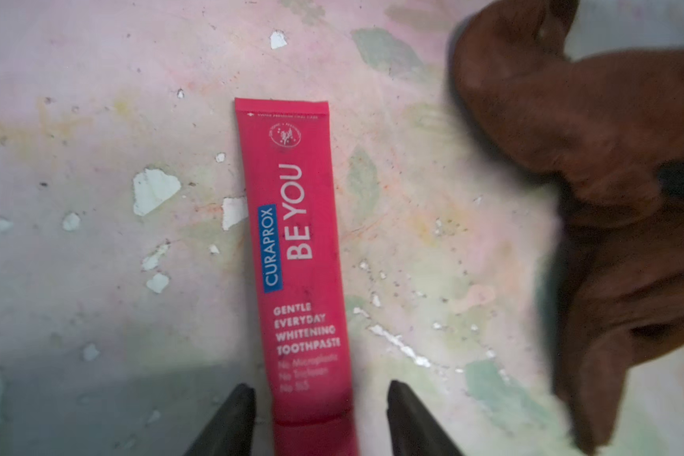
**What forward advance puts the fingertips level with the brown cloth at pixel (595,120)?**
Estimated 6.4cm.

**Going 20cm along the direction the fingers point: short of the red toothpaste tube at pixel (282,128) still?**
No.

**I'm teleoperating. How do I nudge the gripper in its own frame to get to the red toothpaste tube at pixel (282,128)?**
Shift 1.7cm left, 7.3cm up and 6.1cm forward.

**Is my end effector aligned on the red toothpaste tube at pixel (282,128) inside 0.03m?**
No.

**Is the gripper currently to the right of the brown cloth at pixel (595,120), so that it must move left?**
No.

